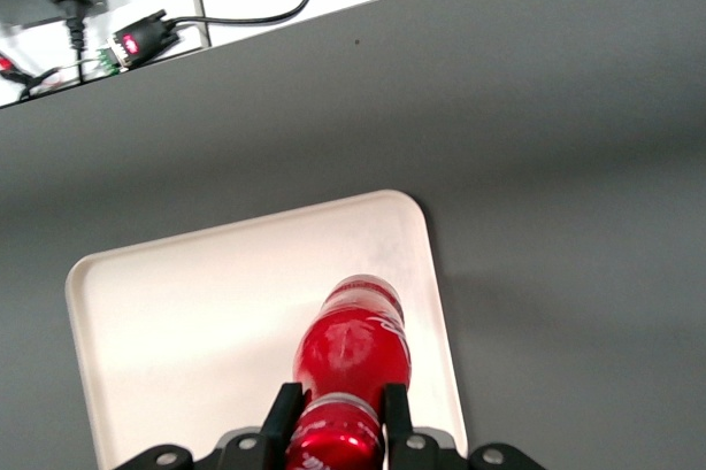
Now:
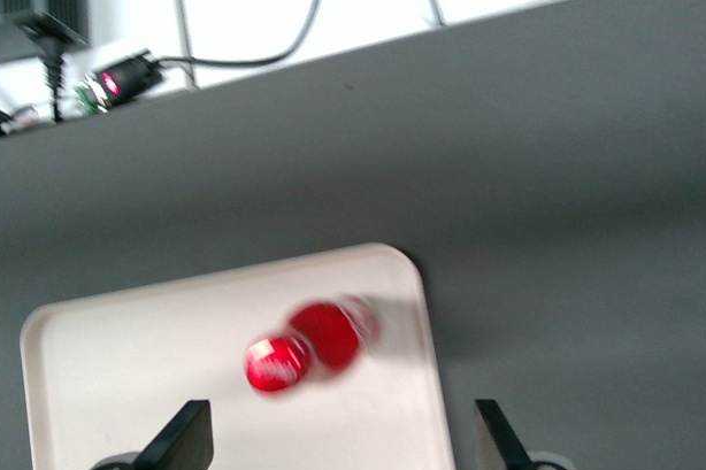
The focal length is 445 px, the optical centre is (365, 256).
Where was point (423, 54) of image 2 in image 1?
[427, 7]
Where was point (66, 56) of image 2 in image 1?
[87, 19]
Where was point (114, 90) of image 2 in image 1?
[134, 51]
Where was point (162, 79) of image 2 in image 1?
[179, 39]
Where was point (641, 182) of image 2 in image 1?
[632, 125]
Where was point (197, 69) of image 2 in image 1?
[212, 28]
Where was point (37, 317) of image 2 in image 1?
[78, 266]
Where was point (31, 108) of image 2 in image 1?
[58, 71]
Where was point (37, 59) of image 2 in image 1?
[61, 22]
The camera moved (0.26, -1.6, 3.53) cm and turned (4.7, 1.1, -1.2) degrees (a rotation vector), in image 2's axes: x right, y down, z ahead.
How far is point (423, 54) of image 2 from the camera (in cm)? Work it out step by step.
Same point in image 1: (427, 7)
Lens distortion: small
Without the rotation = (427, 7) rotated by (-4.7, -1.1, 1.2) degrees = (421, 55)
Disparity in x = 421 - 423 = -2 px, too small to triangulate
Depth by eye ≈ 38.3 cm
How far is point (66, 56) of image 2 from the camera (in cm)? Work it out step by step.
Same point in image 1: (87, 19)
Lens distortion: small
Without the rotation = (87, 19) rotated by (-4.7, -1.1, 1.2) degrees = (91, 56)
Disparity in x = 91 - 66 = 25 px
Pixels from centre = 91 - 365 = -274 px
Depth = (focal length · move right - pixels from centre · move ahead) / disparity = (445 · 0.26 - (-274) · 3.53) / 25 = (115.7 - (-967.22)) / 25 = 1082.92 / 25 = 43.3 cm
